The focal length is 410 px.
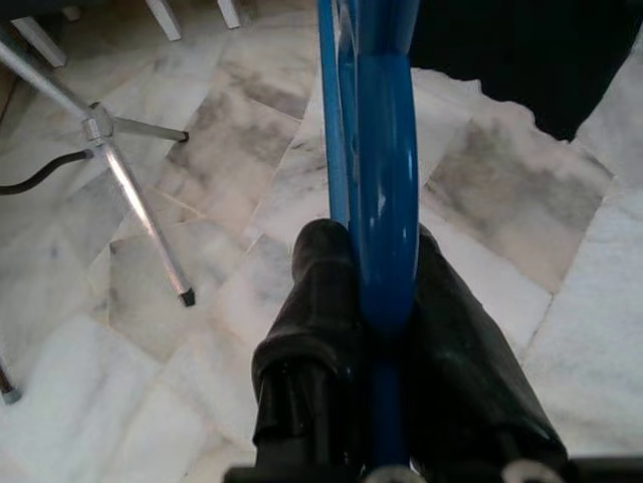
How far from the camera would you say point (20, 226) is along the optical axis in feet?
3.33

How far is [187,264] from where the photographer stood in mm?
874

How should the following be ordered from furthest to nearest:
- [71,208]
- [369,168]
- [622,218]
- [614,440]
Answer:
[71,208] > [622,218] > [614,440] > [369,168]

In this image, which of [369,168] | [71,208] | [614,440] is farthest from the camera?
[71,208]

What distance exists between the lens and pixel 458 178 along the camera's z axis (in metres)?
0.85

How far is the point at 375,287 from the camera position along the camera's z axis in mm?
60

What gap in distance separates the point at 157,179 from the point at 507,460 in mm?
1059

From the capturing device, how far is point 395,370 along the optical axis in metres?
0.06

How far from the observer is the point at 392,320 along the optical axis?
0.201ft

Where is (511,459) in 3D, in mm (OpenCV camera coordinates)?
(29, 33, 61)

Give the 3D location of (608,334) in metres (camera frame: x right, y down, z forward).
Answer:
(0.472, 0.159, 0.662)

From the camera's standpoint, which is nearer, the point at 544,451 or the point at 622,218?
the point at 544,451

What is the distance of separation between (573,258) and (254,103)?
824 millimetres

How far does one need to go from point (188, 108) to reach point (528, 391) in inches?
46.53

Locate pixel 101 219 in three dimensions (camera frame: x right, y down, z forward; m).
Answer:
(-0.536, -0.043, 0.975)

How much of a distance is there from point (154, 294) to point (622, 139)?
1026 millimetres

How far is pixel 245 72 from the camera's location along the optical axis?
1.14 meters

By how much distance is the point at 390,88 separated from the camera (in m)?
0.06

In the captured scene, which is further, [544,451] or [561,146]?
[561,146]

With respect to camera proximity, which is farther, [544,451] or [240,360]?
[240,360]

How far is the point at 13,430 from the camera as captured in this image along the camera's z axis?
78.6cm

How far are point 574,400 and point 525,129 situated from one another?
21.71 inches

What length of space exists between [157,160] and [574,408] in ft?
3.37
